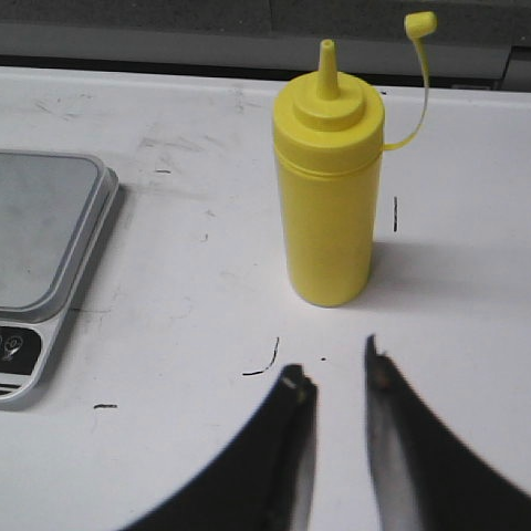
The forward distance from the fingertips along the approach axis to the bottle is 18.2 cm.
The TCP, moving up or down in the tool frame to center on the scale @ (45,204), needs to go 4.0 cm down.
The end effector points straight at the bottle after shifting 0.5 cm left and 4.0 cm up.
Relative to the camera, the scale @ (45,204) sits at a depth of 41.3 cm.
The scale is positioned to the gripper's left.
